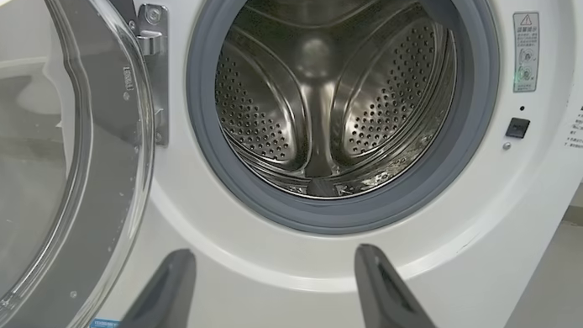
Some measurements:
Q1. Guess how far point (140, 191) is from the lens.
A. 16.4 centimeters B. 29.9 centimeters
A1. B. 29.9 centimeters

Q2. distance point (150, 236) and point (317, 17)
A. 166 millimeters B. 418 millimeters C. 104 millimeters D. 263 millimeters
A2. B. 418 millimeters

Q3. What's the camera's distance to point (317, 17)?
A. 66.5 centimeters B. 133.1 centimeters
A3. A. 66.5 centimeters

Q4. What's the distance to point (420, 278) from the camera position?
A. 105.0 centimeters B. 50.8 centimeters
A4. B. 50.8 centimeters

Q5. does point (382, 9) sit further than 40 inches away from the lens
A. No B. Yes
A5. A. No

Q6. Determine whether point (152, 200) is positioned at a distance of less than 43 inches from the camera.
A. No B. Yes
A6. B. Yes

